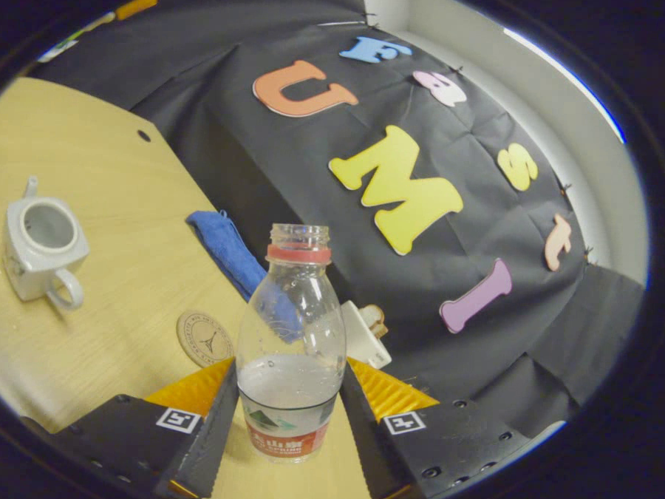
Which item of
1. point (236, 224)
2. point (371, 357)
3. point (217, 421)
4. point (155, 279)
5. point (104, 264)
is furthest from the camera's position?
point (236, 224)

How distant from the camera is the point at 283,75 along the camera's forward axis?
2.149 ft

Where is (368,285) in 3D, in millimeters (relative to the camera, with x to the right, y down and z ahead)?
(106, 118, 677)

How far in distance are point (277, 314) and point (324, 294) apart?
2.6 centimetres

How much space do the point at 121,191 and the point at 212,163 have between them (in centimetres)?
39.4

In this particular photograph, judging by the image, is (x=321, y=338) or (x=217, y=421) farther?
(x=321, y=338)

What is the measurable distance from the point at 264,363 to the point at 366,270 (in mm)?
589

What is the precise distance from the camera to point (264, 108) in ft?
2.112

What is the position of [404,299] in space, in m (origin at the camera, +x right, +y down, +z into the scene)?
(0.221, 0.166, 0.680)

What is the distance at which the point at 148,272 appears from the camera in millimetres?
251

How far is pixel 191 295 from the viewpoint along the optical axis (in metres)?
0.299

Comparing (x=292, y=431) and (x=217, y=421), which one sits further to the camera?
(x=292, y=431)

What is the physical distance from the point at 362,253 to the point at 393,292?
6.41 inches

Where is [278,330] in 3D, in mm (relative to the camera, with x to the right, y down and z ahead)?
(-24, 43, 102)

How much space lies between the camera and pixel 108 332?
136 millimetres

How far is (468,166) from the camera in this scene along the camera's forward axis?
0.703 metres

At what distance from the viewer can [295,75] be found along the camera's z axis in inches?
26.08

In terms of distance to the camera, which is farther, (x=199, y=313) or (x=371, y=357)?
(x=371, y=357)

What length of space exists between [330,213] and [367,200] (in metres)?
0.117

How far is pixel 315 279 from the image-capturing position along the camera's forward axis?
11.4 cm

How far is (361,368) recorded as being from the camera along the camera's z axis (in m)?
0.120

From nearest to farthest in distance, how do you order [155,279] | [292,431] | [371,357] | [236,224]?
1. [292,431]
2. [155,279]
3. [371,357]
4. [236,224]

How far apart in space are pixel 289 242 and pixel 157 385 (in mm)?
214
